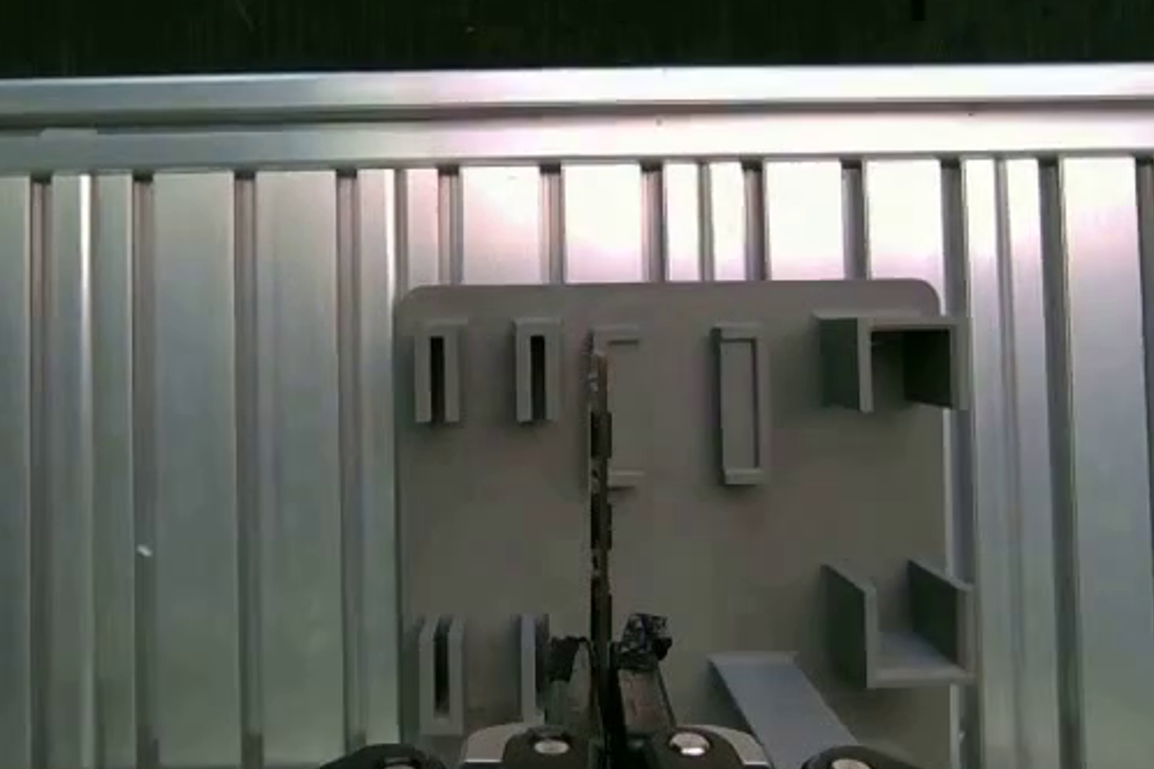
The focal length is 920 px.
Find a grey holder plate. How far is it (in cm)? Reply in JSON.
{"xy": [777, 471], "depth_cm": 34.8}
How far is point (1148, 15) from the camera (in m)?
1.15
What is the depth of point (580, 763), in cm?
11.2
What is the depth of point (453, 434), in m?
0.35
